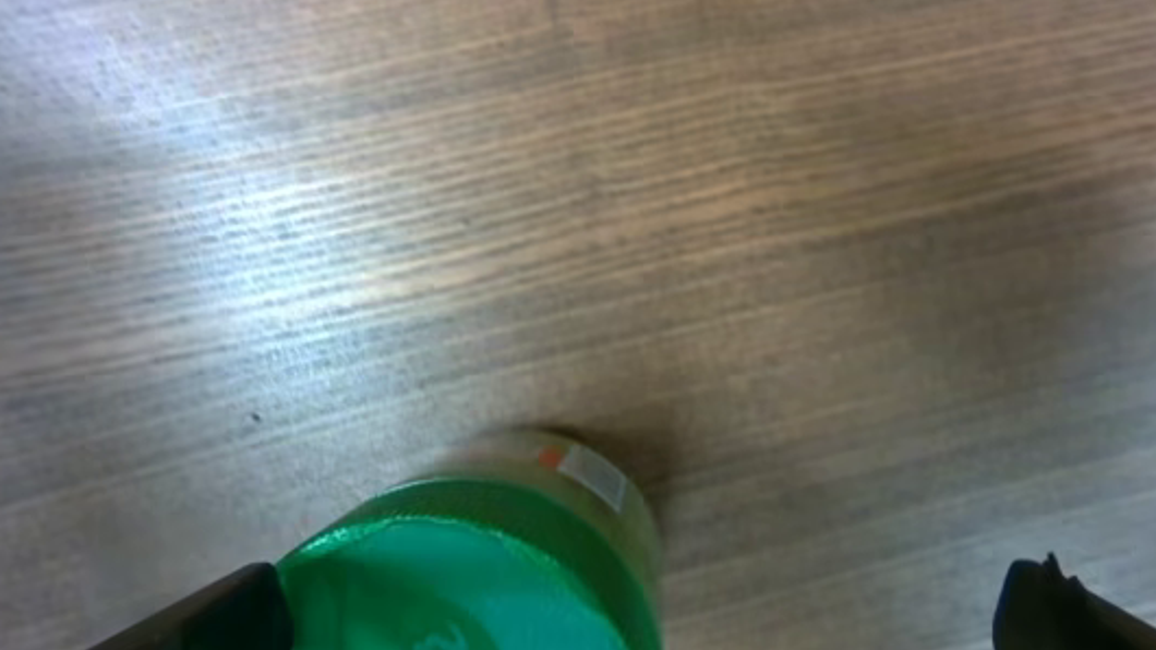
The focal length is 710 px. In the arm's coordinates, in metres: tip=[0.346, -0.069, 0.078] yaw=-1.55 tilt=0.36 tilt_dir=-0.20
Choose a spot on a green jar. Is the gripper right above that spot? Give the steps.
Green jar: pixel (472, 596)
Going straight down, the gripper lands at: (622, 510)
Offset right in the image ≈ -0.022 m
Offset up in the image ≈ -0.001 m
Image right, in the arm's axes = (cos(yaw), sin(yaw)) = (cos(-1.55), sin(-1.55)) = (0.021, -1.000)
Image up, in the arm's axes = (-sin(yaw), cos(yaw)) = (1.000, 0.021)
Move = offset right * image right + offset up * image up = -0.022 * (0.021, -1.000) + (-0.001) * (1.000, 0.021) = (-0.001, 0.022) m
Target = tip + move = (0.346, -0.069) + (-0.001, 0.022) = (0.345, -0.047) m
Distance to move = sqrt((-0.001)^2 + 0.022^2) = 0.022 m
Lined up (within 0.02 m)? 0.022 >= 0.02, so no
